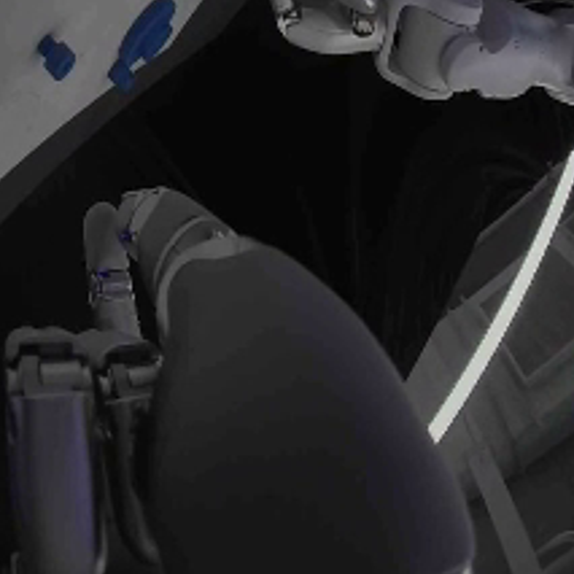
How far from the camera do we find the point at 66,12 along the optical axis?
4.59 inches

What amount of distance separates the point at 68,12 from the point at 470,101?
4.149ft

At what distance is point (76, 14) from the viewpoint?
127 mm

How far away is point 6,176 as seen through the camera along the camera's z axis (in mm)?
217

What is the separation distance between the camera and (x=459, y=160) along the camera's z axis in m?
1.147

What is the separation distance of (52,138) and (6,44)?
208 mm

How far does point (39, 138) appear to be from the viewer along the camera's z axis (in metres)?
0.227

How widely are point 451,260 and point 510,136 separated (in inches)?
17.05

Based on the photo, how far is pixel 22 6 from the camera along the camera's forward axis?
0.087 metres

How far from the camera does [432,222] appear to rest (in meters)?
1.180

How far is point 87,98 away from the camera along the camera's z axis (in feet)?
0.884

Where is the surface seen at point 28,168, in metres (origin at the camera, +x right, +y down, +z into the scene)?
(-0.224, -0.088, 0.257)

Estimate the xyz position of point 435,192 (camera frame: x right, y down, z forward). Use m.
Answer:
(0.490, -0.241, 1.144)

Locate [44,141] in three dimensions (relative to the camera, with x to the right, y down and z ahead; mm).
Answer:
(-199, -102, 248)

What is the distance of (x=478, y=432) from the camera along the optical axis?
1.950 meters
